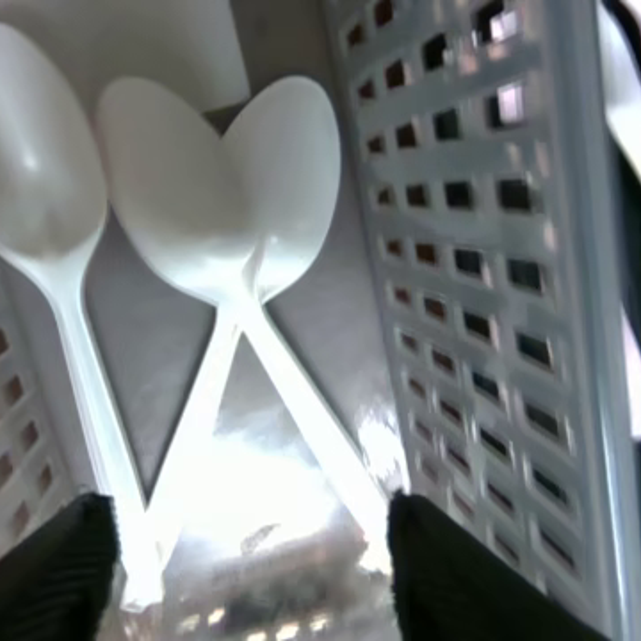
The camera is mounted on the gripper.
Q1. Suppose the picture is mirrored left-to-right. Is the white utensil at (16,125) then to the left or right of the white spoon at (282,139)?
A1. right

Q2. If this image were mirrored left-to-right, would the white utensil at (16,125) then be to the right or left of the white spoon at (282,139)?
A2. right

